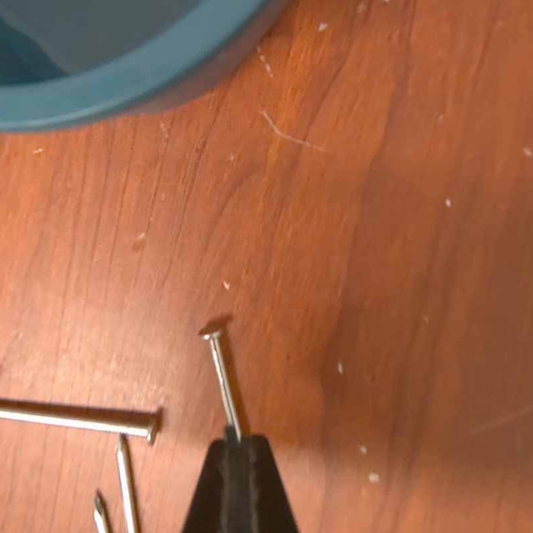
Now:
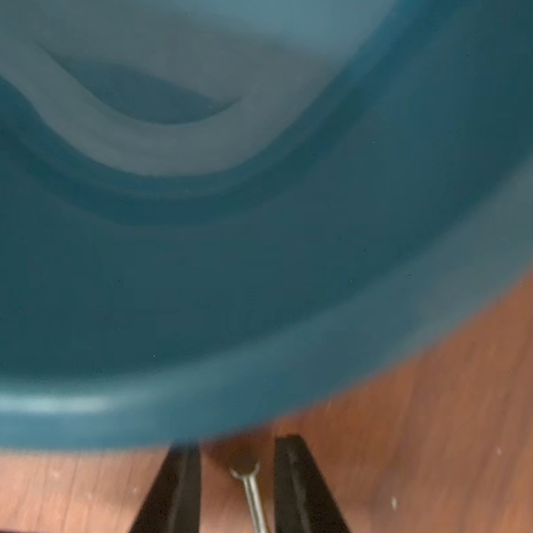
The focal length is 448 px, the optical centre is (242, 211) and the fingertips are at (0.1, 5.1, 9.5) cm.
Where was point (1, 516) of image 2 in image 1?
[23, 388]
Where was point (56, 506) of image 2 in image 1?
[65, 377]
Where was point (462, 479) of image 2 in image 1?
[397, 344]
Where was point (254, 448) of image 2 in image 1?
[220, 319]
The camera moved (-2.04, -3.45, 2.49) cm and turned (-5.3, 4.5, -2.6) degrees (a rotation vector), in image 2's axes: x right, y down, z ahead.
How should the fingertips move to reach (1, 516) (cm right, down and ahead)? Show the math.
In image 1: (23, 388)
Lens distortion: small
With the camera's turn undone = (23, 388) rotated by (5.3, -4.5, 2.6) degrees = (-22, 337)
Disparity in y = 337 − 516 = -179 px
Pixels from centre = 337 − 211 = 126 px
Depth = (focal length × move down − pixels from centre × move ahead) ÷ disparity = (448 × (-3.45) − 126 × 2.49) ÷ (-179) = (-1545.6 − 313.74) ÷ (-179) = -1859.34 ÷ (-179) = 10.4 cm
Right of the camera ≈ -5.6 cm
Down from the camera ≈ 6.6 cm
From the fingertips = (right, down, depth) − fingertips = (-5.6, 6.6, 10.4) − (0.1, 5.1, 9.5) = (-5.7, 1.5, 0.9) cm
Between the fingers? no
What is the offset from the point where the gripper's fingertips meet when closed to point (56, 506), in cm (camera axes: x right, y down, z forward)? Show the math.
In image 1: (65, 377)
Lens distortion: small
With the camera's turn undone = (65, 377) rotated by (5.3, -4.5, 2.6) degrees = (22, 327)
Disparity in y = 327 − 506 = -179 px
Pixels from centre = 327 − 211 = 116 px
Depth = (focal length × move down − pixels from centre × move ahead) ÷ disparity = (448 × (-3.45) − 116 × 2.49) ÷ (-179) = (-1545.6 − 288.84) ÷ (-179) = -1834.44 ÷ (-179) = 10.2 cm
Right of the camera ≈ -4.3 cm
Down from the camera ≈ 6.2 cm
From the fingertips = (right, down, depth) − fingertips = (-4.3, 6.2, 10.2) − (0.1, 5.1, 9.5) = (-4.4, 1.1, 0.7) cm
Between the fingers? maybe
